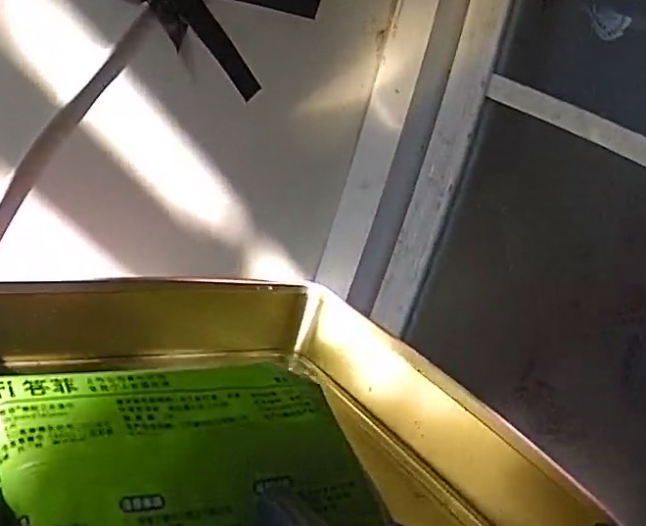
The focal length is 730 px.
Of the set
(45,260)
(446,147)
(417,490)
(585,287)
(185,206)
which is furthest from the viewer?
(446,147)

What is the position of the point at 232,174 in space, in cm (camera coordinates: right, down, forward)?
(-7.1, -7.1, 58.1)

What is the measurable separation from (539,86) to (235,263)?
0.317 meters

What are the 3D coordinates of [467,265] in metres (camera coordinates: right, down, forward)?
(0.138, 0.001, 0.688)

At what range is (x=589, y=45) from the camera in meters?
0.591

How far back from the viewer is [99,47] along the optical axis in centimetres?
44.0

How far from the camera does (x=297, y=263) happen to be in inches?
27.37

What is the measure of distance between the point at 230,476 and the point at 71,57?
360mm

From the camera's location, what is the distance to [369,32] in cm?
63.8

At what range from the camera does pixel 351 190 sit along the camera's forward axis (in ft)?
2.282

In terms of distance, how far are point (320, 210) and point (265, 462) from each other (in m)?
0.544

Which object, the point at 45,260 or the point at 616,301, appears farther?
the point at 616,301

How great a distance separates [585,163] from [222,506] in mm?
546

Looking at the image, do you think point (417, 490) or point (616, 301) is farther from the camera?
point (616, 301)

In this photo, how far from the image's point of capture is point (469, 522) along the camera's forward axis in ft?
1.357

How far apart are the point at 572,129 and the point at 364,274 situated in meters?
0.245

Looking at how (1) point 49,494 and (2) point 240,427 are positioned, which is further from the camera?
(2) point 240,427

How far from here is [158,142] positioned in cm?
51.0

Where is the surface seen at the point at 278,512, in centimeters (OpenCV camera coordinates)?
(-0.7, 4.3, 12.3)

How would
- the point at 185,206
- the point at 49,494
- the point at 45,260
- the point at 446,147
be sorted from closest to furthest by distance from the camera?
the point at 49,494
the point at 45,260
the point at 185,206
the point at 446,147

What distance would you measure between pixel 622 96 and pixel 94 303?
1.499 feet

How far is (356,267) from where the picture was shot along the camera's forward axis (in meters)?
0.703

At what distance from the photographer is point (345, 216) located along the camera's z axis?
703 mm
